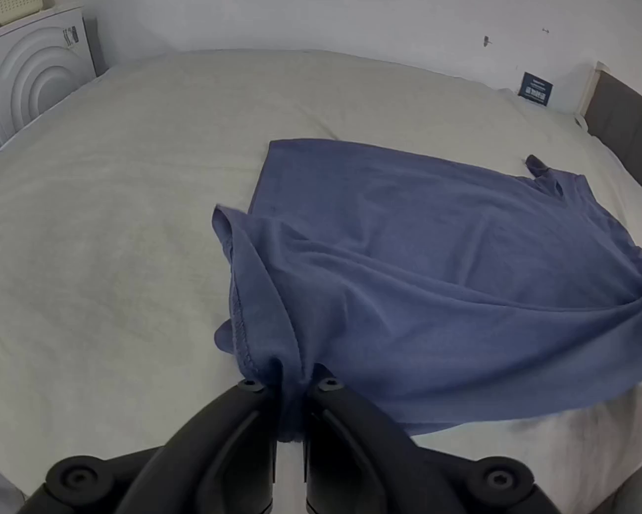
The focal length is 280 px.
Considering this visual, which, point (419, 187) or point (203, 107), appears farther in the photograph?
point (203, 107)

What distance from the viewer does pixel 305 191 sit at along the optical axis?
0.28 meters

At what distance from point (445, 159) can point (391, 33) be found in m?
0.78

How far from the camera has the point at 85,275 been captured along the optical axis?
20.8 centimetres

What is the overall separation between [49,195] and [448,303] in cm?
49.9

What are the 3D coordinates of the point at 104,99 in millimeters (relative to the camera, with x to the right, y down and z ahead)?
(-509, -377, 466)

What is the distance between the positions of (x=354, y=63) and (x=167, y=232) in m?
0.76

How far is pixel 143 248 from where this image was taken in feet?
0.77

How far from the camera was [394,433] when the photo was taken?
0.07m

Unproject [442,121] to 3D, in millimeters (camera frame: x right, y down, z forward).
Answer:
(244, -258, 481)

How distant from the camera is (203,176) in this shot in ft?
1.00

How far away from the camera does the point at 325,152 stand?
32.8 cm

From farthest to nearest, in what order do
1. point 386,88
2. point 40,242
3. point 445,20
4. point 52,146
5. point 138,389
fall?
1. point 445,20
2. point 386,88
3. point 52,146
4. point 40,242
5. point 138,389

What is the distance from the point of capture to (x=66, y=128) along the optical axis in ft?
1.24

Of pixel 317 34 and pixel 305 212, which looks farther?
pixel 317 34

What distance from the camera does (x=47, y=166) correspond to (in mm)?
303

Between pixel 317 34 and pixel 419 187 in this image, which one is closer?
pixel 419 187

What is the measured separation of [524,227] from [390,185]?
0.582ft

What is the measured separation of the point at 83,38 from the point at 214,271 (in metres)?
1.26

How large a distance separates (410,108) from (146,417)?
61.4 centimetres

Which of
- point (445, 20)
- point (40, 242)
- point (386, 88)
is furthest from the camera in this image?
point (445, 20)

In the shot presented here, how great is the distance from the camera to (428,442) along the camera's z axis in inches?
6.22

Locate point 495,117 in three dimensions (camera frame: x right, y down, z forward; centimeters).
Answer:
(45.1, -33.9, 57.3)
